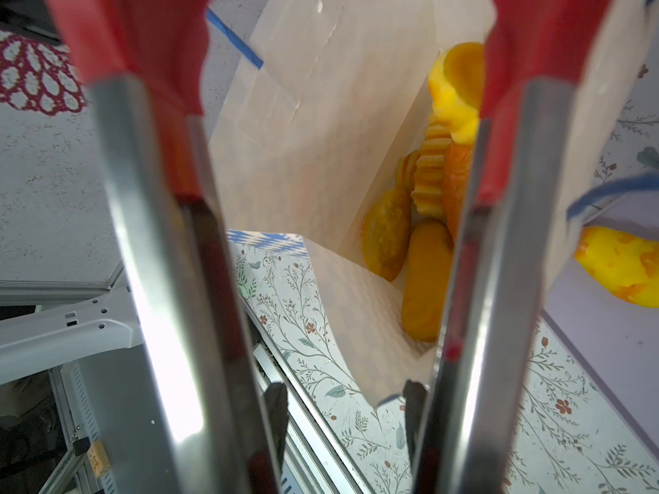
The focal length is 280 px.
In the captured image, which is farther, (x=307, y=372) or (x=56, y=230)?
(x=56, y=230)

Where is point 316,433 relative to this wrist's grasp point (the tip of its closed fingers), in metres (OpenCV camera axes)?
(-0.022, 0.206, 0.316)

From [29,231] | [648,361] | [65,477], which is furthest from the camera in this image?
[65,477]

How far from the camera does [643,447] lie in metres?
0.253

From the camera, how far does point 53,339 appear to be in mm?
309

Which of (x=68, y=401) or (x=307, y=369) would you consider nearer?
(x=307, y=369)

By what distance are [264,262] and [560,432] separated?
45.1cm

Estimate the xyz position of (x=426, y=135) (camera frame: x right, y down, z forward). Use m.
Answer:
(0.098, -0.104, 0.268)

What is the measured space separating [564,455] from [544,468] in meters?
0.024

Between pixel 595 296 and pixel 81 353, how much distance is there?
0.575 meters

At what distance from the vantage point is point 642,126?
28.0cm

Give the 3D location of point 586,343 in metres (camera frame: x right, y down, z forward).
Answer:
(0.275, 0.097, 0.279)

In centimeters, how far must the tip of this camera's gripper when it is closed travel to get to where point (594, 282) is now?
33.8

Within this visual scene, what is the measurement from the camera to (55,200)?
21.09 inches

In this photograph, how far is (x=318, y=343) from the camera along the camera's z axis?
1.405ft

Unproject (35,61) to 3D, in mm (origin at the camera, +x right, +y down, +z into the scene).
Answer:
(-416, -248, 415)

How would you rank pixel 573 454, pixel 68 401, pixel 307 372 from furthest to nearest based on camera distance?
pixel 68 401, pixel 307 372, pixel 573 454

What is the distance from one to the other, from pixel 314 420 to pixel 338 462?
2.29 inches

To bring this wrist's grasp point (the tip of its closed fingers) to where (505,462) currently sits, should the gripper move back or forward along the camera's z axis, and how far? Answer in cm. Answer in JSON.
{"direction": "back", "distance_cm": 5.1}

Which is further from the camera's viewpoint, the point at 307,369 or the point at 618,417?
the point at 307,369

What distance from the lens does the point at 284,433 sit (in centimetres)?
9.4

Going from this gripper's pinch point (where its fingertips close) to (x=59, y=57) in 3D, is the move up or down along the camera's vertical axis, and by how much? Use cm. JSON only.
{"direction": "up", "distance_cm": 30.9}

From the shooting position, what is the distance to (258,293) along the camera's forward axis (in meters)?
0.495

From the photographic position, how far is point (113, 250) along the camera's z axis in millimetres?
672

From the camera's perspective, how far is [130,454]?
0.584 metres

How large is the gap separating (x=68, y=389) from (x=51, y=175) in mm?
511

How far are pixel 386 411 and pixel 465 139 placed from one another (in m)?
0.327
